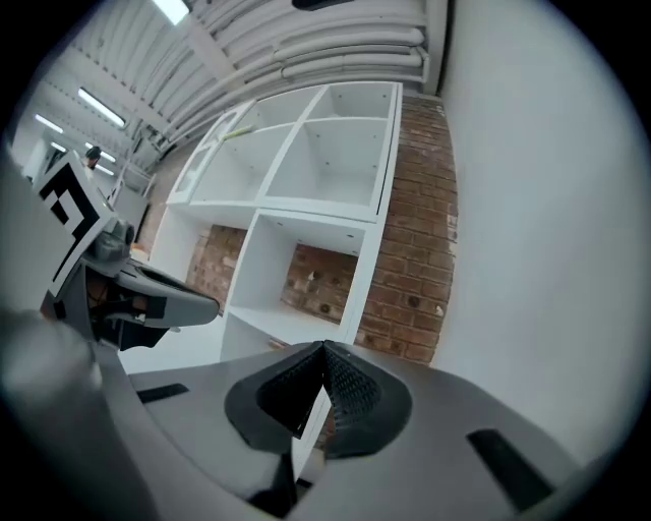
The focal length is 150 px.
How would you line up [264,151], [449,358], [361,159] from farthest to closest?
[264,151] → [361,159] → [449,358]

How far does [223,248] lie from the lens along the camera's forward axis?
0.764m

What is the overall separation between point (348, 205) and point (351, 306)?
18.7cm

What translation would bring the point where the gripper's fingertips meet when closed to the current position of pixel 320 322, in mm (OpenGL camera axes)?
(-10, -131, -352)

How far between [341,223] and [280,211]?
0.142 m

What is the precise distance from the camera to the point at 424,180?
558 millimetres

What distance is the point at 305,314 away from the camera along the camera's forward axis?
500 mm

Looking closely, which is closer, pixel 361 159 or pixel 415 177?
pixel 361 159

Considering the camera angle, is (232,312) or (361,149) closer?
(232,312)

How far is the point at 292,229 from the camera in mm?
391

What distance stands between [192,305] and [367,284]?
0.233 metres

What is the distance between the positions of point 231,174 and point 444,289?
1.013 meters

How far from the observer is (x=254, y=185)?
0.692 m

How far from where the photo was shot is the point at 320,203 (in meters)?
0.296

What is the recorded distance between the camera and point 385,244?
1.817ft

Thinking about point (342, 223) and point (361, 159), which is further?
point (361, 159)

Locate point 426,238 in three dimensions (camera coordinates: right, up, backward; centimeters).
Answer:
(38.0, 9.3, -51.7)

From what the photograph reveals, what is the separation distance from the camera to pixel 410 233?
536mm

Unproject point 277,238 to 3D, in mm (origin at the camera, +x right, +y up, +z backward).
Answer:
(-143, 71, -430)

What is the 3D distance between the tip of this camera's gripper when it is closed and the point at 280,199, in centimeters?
30.9

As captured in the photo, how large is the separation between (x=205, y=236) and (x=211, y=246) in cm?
11.1

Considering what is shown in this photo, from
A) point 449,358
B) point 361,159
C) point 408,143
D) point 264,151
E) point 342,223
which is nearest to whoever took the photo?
point 342,223

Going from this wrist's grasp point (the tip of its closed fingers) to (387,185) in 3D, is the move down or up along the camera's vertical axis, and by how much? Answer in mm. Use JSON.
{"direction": "up", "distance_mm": 205}

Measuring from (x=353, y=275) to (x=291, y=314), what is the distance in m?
0.263

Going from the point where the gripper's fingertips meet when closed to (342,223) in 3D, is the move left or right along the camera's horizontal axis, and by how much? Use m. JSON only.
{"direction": "right", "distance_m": 0.036}

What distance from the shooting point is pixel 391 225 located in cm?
56.1

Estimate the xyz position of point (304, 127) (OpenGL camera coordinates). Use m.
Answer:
(-0.069, 0.426, -0.387)
